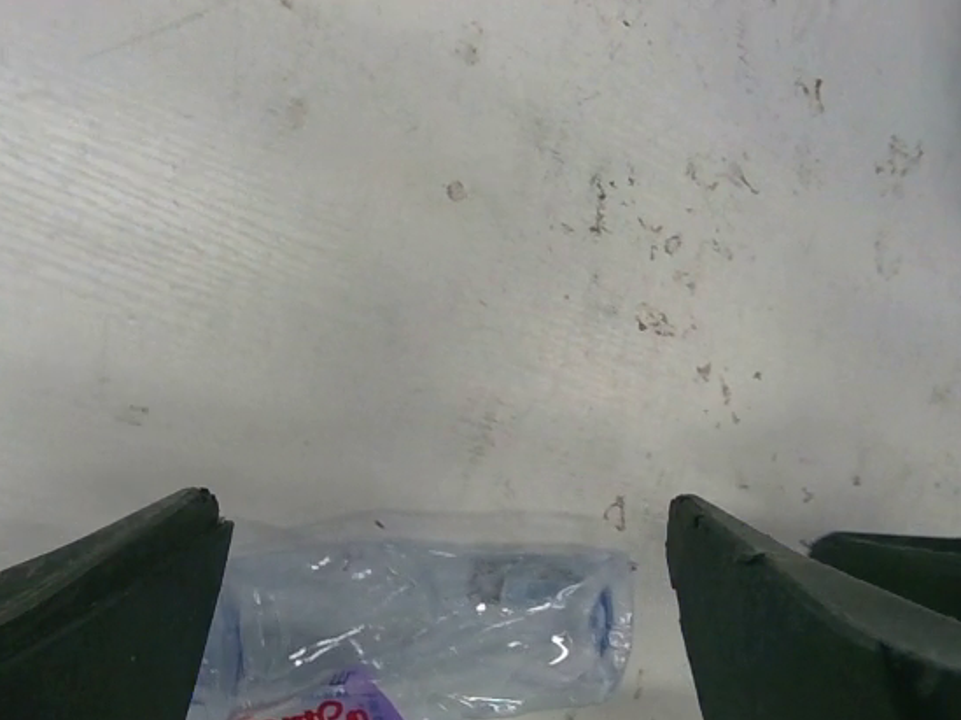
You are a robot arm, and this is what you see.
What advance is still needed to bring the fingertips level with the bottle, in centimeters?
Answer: Approx. 2.7 centimetres.
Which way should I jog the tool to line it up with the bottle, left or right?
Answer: Left.
